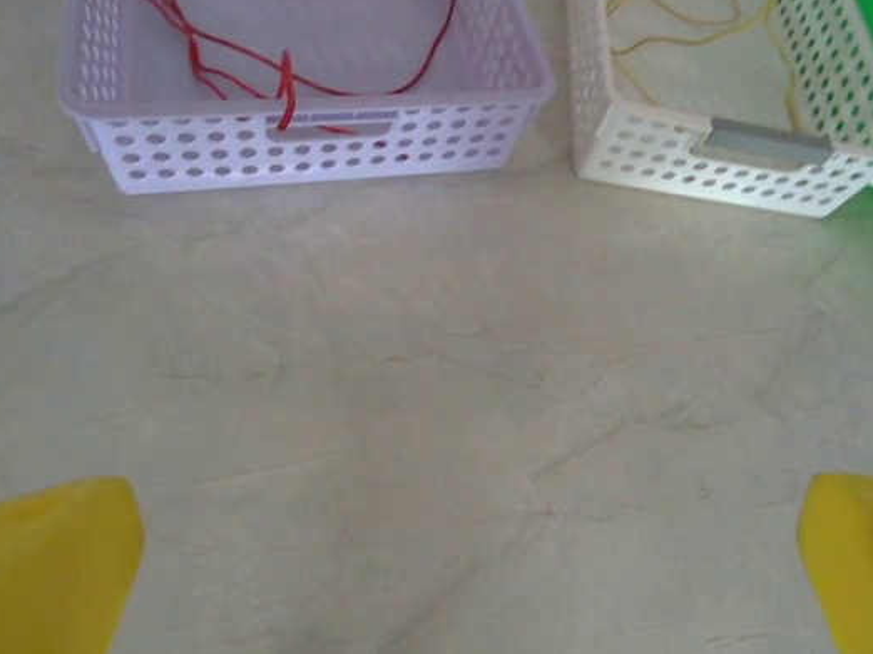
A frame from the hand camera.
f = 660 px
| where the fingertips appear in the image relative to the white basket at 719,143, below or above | below |
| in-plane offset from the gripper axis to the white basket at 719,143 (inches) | 6.0 to the right, then 1.3 down |
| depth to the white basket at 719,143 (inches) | 15.2 |
